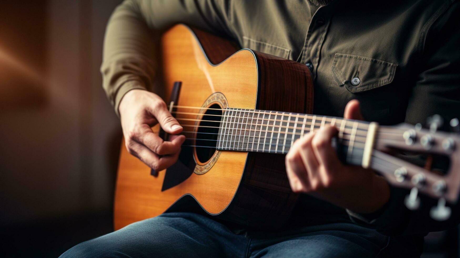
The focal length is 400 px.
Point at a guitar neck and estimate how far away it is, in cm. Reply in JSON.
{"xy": [288, 132], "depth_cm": 54.9}
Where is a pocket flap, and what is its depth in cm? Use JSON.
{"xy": [361, 72], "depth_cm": 64.7}
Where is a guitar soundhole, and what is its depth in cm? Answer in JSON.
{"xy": [208, 133], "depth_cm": 70.3}
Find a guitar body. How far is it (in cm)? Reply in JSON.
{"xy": [223, 169], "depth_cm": 65.1}
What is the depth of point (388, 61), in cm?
62.8
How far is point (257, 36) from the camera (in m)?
0.795
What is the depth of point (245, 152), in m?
0.614
